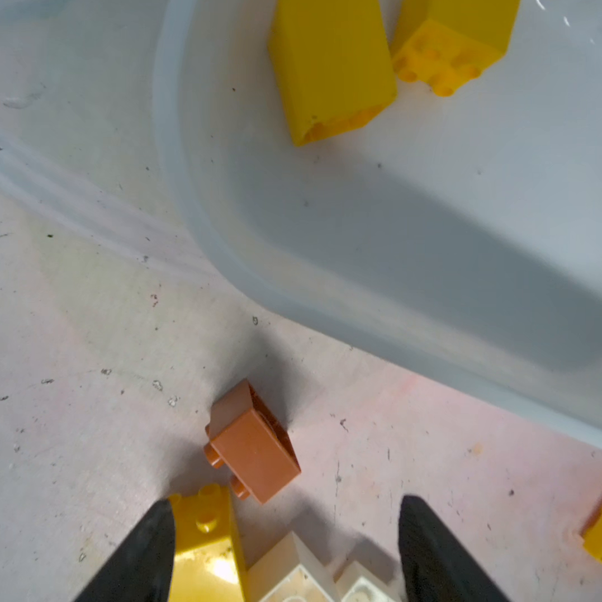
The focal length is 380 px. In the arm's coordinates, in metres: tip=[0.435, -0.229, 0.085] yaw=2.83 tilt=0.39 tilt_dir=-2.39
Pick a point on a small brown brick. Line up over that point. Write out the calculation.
Small brown brick: at (254, 446)
Going straight down, the gripper lands at: (258, 431)
Error right in the image ≈ -0.002 m
Error up in the image ≈ -0.005 m
Image right, in the arm's axes = (cos(yaw), sin(yaw)) = (cos(2.83), sin(2.83)) = (-0.952, 0.307)
Image up, in the arm's axes = (-sin(yaw), cos(yaw)) = (-0.307, -0.952)
Move = error right × image right + error up × image up = -0.002 × (-0.952, 0.307) + (-0.005) × (-0.307, -0.952) = (0.003, 0.004) m
Goal = tip + move = (0.435, -0.229) + (0.003, 0.004) = (0.438, -0.225) m
Distance to move = √(0.003² + 0.004²) = 0.005 m
Lined up before moving (within 0.02 m)? 0.005 < 0.02, so yes
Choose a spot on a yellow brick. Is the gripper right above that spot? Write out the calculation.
Yellow brick: at (208, 541)
Going straight down, the gripper lands at: (258, 431)
Error right in the image ≈ -0.018 m
Error up in the image ≈ -0.038 m
Image right, in the arm's axes = (cos(yaw), sin(yaw)) = (cos(2.83), sin(2.83)) = (-0.952, 0.307)
Image up, in the arm's axes = (-sin(yaw), cos(yaw)) = (-0.307, -0.952)
Move = error right × image right + error up × image up = -0.018 × (-0.952, 0.307) + (-0.038) × (-0.307, -0.952) = (0.029, 0.031) m
Goal = tip + move = (0.435, -0.229) + (0.029, 0.031) = (0.464, -0.198) m
Distance to move = √(0.029² + 0.031²) = 0.042 m
Lined up (within 0.02 m)? 0.042 ≥ 0.02, so no
